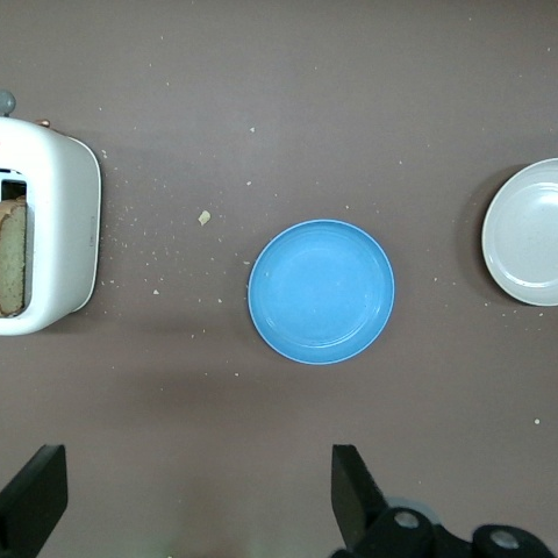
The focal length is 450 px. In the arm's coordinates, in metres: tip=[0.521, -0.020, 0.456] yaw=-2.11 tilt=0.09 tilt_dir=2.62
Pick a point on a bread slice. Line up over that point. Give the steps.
Bread slice: at (1, 227)
Spot straight below the gripper: (220, 268)
Offset right in the image ≈ -0.186 m
Offset up in the image ≈ 0.073 m
Image right, in the arm's axes = (cos(yaw), sin(yaw)) = (cos(-2.11), sin(-2.11)) = (-0.513, -0.858)
Image up, in the arm's axes = (-sin(yaw), cos(yaw)) = (0.858, -0.513)
Move = offset right × image right + offset up × image up = -0.186 × (-0.513, -0.858) + 0.073 × (0.858, -0.513) = (0.158, 0.122) m
Target = tip + move = (0.521, -0.020) + (0.158, 0.122) = (0.679, 0.102) m
Distance to move = √(0.158² + 0.122²) = 0.200 m
Lined up before moving (within 0.02 m)? 0.200 ≥ 0.02, so no
